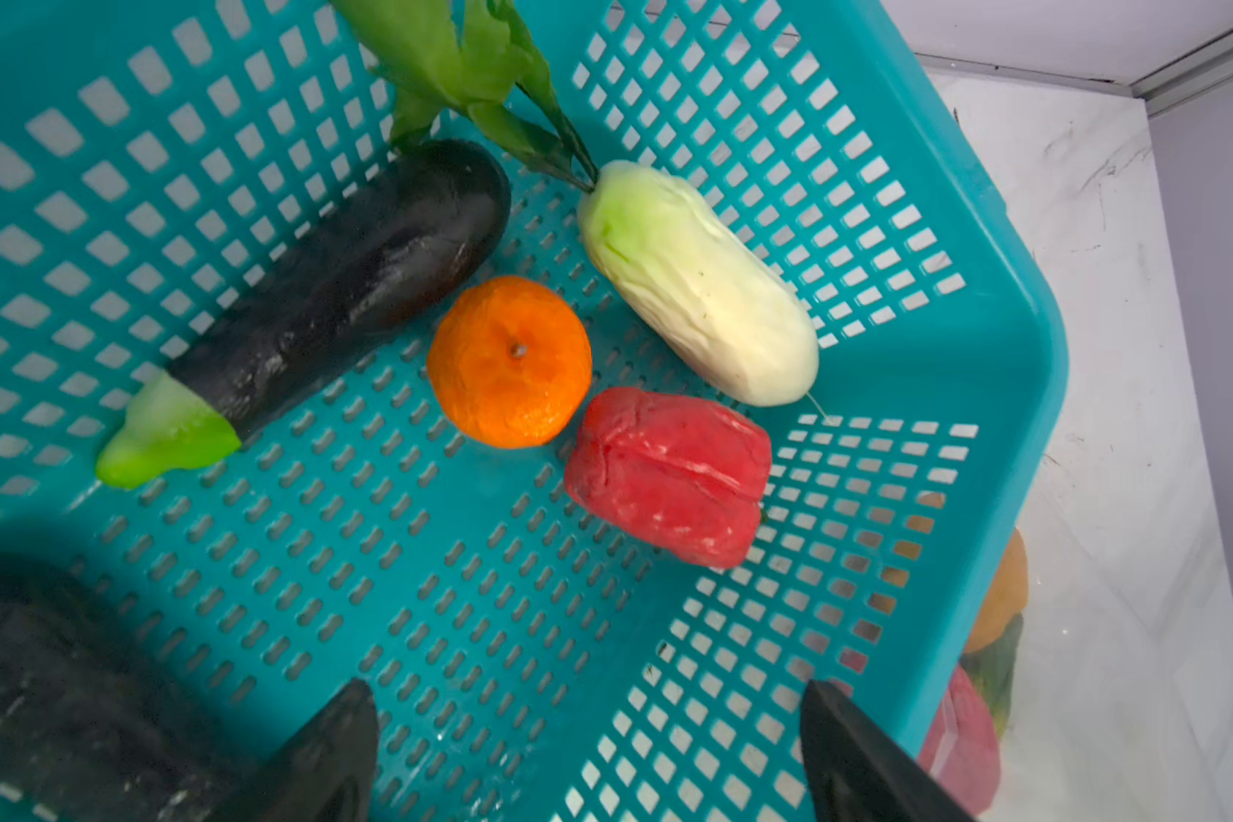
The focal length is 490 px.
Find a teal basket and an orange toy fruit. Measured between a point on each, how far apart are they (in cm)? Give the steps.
Teal basket: at (133, 144), depth ≈ 10.9 cm
Orange toy fruit: at (508, 354), depth ≈ 16.8 cm
Difference in the image plane ≈ 8.1 cm
Depth difference = 16.8 - 10.9 = 5.9 cm
Total distance = √(difference in the image plane² + depth difference²) = √(8.1² + 5.9²) = 10.0 cm
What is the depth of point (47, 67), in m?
0.089
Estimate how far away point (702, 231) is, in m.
0.190
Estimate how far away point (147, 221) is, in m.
0.122
